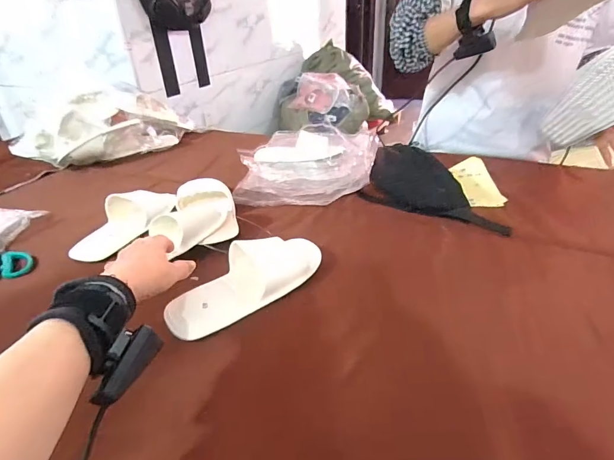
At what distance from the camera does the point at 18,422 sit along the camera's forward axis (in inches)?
8.31

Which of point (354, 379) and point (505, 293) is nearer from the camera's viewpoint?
point (354, 379)

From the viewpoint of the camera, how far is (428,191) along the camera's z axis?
705 millimetres

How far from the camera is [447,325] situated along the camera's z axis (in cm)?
44.4

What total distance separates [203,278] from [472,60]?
0.77 m

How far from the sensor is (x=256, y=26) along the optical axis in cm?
248.6

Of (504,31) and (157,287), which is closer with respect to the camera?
(157,287)

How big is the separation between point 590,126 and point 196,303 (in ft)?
2.52

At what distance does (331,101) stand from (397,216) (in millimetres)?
2297

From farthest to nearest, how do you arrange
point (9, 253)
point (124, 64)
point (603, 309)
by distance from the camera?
point (124, 64)
point (9, 253)
point (603, 309)

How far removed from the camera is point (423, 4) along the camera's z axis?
79.2 centimetres

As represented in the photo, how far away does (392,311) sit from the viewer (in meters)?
0.48

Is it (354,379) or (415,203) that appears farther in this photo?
(415,203)

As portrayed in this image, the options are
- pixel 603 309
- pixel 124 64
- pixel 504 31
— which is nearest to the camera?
pixel 603 309

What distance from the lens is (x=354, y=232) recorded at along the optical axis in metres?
0.66

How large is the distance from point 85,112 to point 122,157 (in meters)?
0.17

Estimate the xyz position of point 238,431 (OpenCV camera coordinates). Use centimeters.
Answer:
(-6.5, 19.3, 35.0)

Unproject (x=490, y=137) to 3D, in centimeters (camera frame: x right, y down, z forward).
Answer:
(44.4, -22.3, 88.6)

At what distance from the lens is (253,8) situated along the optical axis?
2386 millimetres

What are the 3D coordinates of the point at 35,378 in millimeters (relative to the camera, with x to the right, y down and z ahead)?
(-172, 94, 232)

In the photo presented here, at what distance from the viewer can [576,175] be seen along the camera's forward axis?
0.85 meters

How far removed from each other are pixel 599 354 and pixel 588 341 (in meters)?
0.02

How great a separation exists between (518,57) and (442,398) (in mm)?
753
